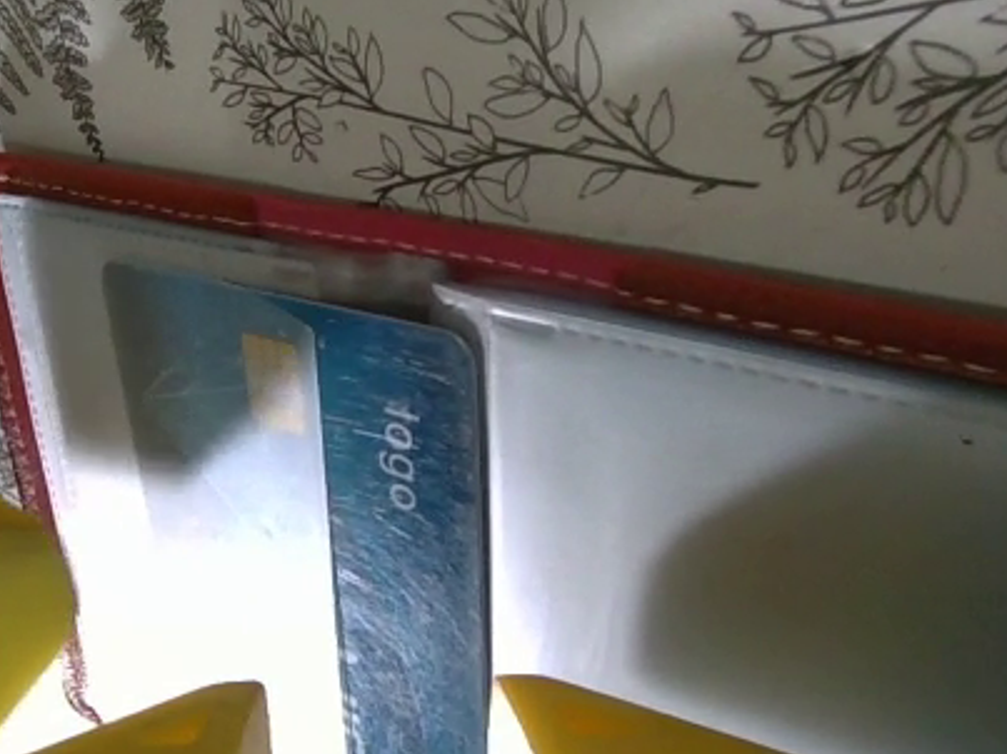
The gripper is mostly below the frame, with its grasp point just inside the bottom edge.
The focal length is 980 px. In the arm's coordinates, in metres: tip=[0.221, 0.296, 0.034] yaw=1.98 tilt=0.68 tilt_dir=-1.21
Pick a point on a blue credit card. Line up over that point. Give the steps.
Blue credit card: at (401, 555)
Spot straight below the gripper: (493, 619)
Gap right in the image ≈ -0.013 m
Gap up in the image ≈ 0.003 m
Image right, in the arm's axes = (cos(yaw), sin(yaw)) = (cos(1.98), sin(1.98)) = (-0.398, 0.917)
Image up, in the arm's axes = (-sin(yaw), cos(yaw)) = (-0.917, -0.398)
Move = gap right × image right + gap up × image up = -0.013 × (-0.398, 0.917) + 0.003 × (-0.917, -0.398) = (0.002, -0.013) m
Goal = tip + move = (0.221, 0.296) + (0.002, -0.013) = (0.223, 0.283) m
Distance to move = √(0.002² + (-0.013)²) = 0.013 m
Lined up before moving (within 0.02 m)? 0.013 < 0.02, so yes
